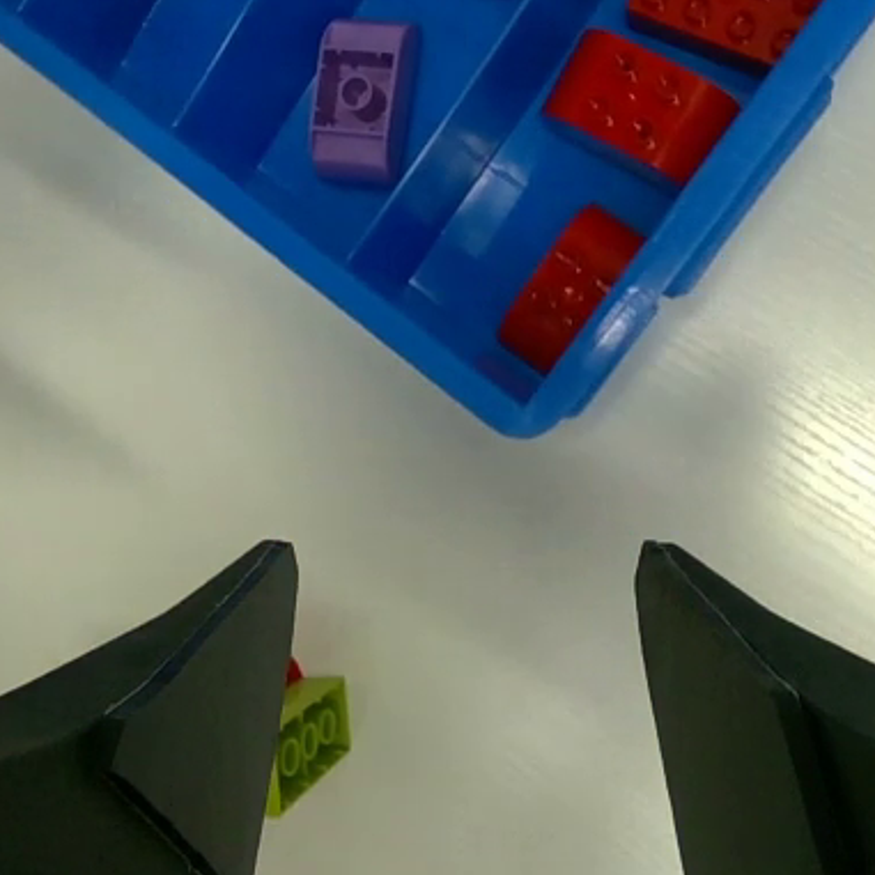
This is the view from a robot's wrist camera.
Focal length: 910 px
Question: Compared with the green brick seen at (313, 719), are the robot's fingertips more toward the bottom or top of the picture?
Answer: Top.

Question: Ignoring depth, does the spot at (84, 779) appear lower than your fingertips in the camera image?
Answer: Yes.

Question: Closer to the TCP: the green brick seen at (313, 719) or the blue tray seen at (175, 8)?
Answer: green brick

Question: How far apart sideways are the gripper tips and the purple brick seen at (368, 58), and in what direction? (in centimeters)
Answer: left 3.7

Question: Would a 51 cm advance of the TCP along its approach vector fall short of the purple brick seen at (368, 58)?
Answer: No.

